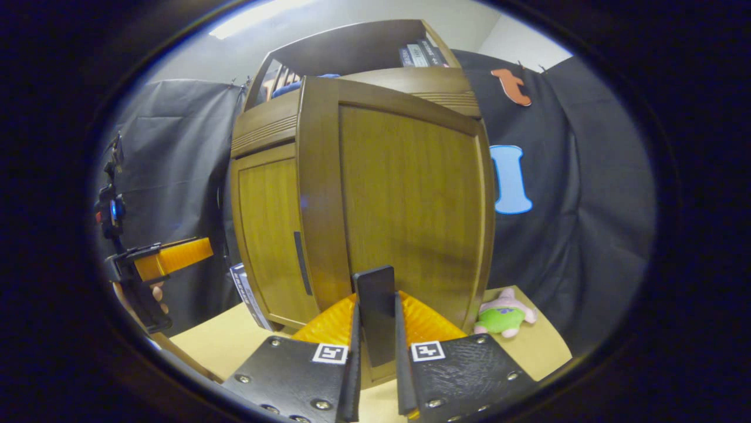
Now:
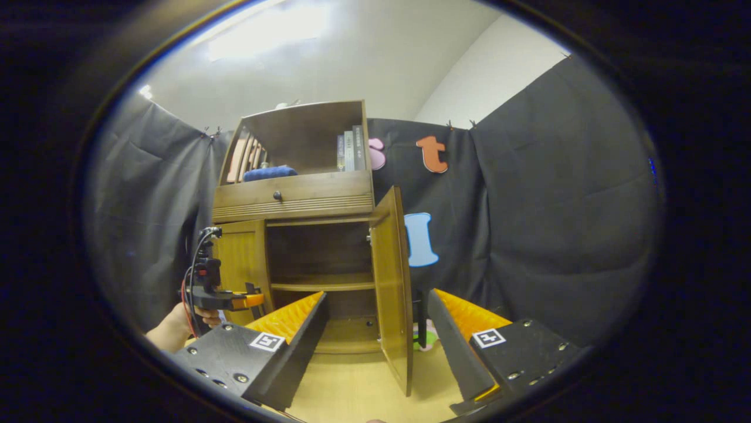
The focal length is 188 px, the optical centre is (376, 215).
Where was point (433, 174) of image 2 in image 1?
[517, 106]
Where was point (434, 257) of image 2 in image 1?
[527, 203]
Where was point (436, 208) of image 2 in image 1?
[526, 144]
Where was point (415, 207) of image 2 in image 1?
[502, 137]
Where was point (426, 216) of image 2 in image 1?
[516, 150]
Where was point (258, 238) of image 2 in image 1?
[290, 165]
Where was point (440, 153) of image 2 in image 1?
[519, 86]
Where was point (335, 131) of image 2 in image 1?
[394, 48]
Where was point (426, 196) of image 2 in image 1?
[514, 128]
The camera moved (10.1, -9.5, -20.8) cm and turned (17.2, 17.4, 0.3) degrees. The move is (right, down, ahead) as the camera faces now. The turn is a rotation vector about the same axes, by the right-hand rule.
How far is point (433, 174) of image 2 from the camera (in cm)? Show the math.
Same point in image 1: (517, 106)
Lens distortion: too large to triangulate
Estimated depth ≈ 107.3 cm
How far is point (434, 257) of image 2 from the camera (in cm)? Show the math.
Same point in image 1: (527, 203)
Lens distortion: too large to triangulate
Estimated depth ≈ 94.2 cm
